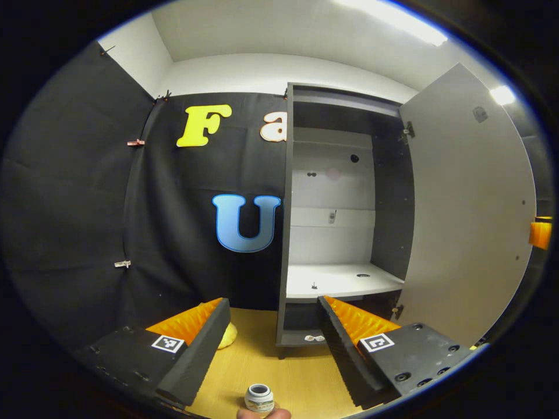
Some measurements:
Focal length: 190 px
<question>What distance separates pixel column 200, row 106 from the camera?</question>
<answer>Along the camera's viewing axis, pixel column 200, row 106 is 874 millimeters out.</answer>
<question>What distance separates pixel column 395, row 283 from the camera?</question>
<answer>Along the camera's viewing axis, pixel column 395, row 283 is 427 millimeters out.</answer>
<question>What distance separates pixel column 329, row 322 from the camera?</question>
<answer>Along the camera's viewing axis, pixel column 329, row 322 is 101 millimeters out.</answer>
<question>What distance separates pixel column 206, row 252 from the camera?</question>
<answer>Along the camera's viewing axis, pixel column 206, row 252 is 814 millimeters out.</answer>
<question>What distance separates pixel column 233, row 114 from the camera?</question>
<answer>Along the camera's viewing axis, pixel column 233, row 114 is 901 millimeters out.</answer>
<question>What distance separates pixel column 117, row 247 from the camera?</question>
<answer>Along the camera's viewing axis, pixel column 117, row 247 is 639 millimeters out.</answer>
